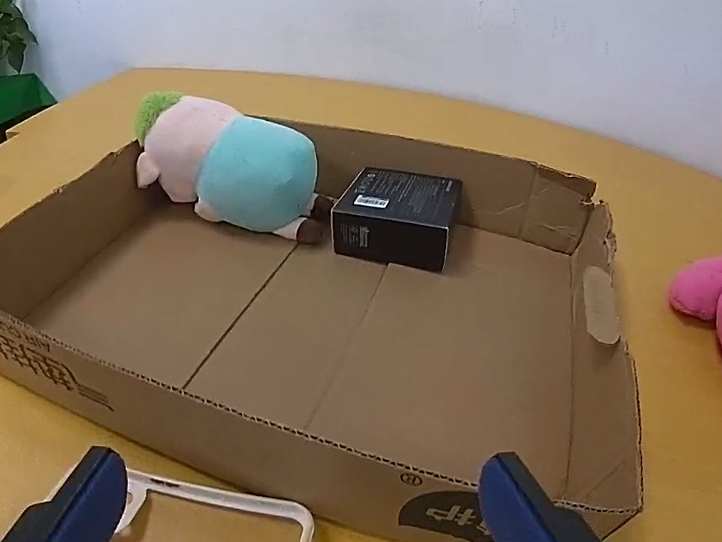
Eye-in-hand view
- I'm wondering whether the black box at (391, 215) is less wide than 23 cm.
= Yes.
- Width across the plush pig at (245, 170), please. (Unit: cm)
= 9.8
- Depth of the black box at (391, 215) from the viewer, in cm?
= 40.5
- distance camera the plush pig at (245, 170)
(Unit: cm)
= 41.4
